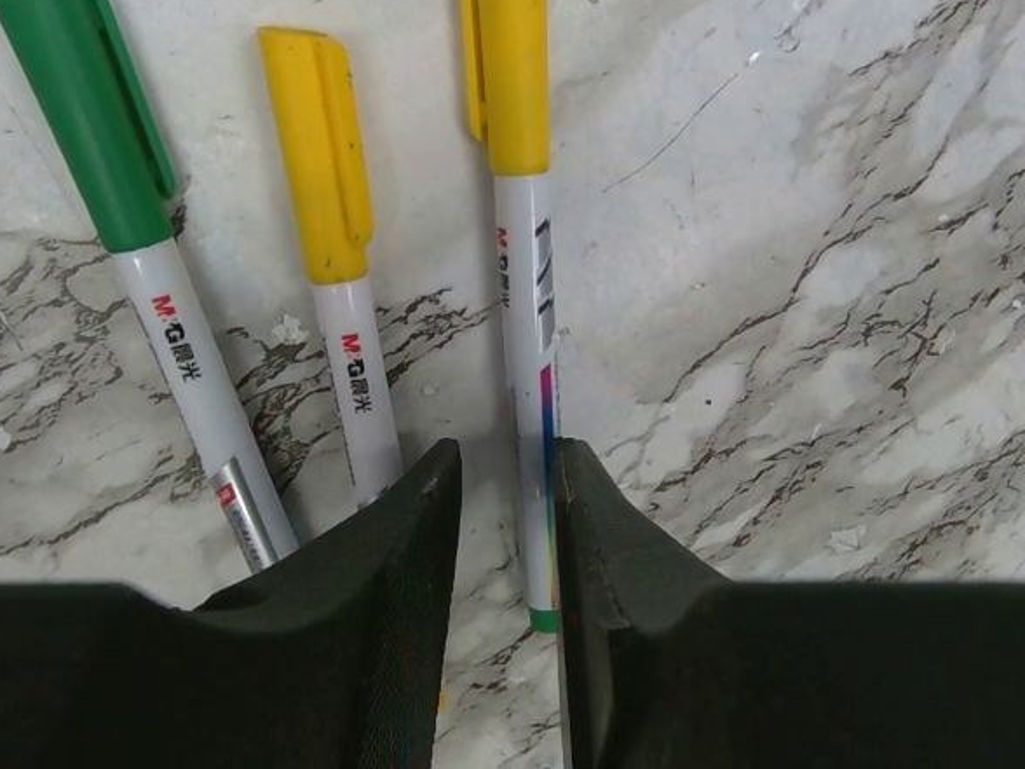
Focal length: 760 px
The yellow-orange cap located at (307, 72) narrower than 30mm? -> Yes
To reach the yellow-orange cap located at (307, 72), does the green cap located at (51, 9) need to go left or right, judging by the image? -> Right
